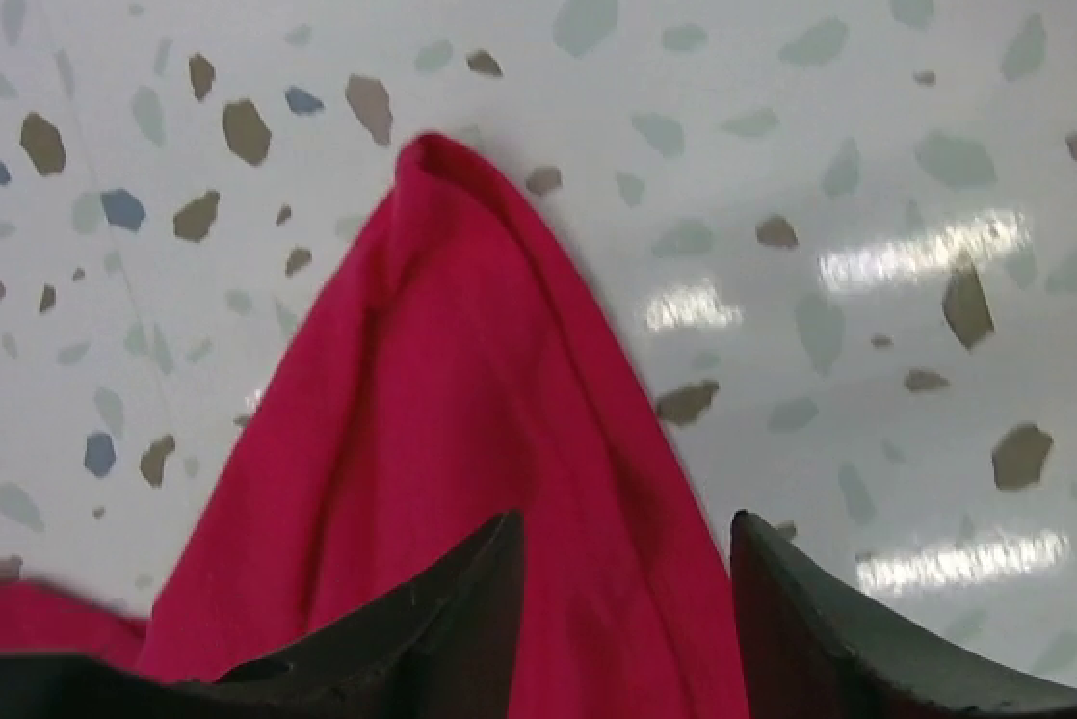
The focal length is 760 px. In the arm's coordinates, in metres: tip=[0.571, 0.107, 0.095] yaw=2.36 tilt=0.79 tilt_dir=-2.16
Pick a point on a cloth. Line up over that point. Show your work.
Cloth: at (455, 388)
Going straight down, the gripper lands at: (671, 478)
Offset right in the picture ~ -0.060 m
Offset up in the picture ~ 0.025 m
Picture right, in the arm's axes = (cos(yaw), sin(yaw)) = (cos(2.36), sin(2.36)) = (-0.710, 0.704)
Picture up, in the arm's axes = (-sin(yaw), cos(yaw)) = (-0.704, -0.710)
Move = offset right * picture right + offset up * picture up = -0.060 * (-0.710, 0.704) + 0.025 * (-0.704, -0.710) = (0.025, -0.060) m
Goal = tip + move = (0.571, 0.107) + (0.025, -0.060) = (0.596, 0.047) m
Length of the move = sqrt(0.025**2 + (-0.060)**2) = 0.065 m
Lined up to begin with (within 0.02 m)? 0.065 >= 0.02, so no
